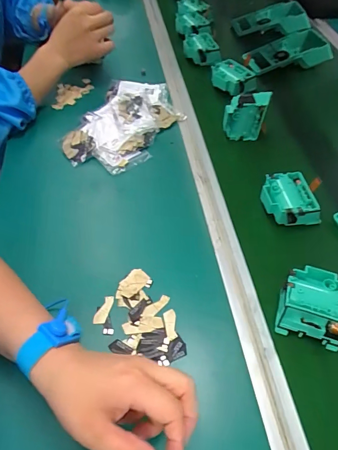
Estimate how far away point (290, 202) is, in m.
0.48
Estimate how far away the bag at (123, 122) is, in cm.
64.2
